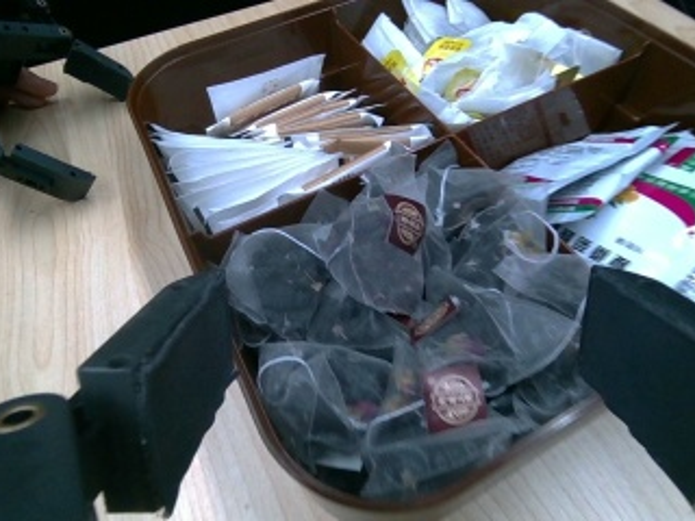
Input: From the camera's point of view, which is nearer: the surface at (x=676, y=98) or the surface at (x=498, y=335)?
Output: The surface at (x=498, y=335).
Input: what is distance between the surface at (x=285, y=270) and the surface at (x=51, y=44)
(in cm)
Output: 24.5 cm.
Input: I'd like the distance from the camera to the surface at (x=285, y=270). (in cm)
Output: 18.4 cm.
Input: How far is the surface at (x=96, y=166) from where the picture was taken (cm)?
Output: 30.1 cm.
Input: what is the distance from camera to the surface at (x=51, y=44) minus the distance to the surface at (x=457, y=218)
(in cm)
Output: 11.1 cm.
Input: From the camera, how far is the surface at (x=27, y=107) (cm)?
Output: 33.7 cm.
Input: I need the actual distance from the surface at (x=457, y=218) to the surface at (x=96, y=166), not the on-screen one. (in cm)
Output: 23.4 cm.
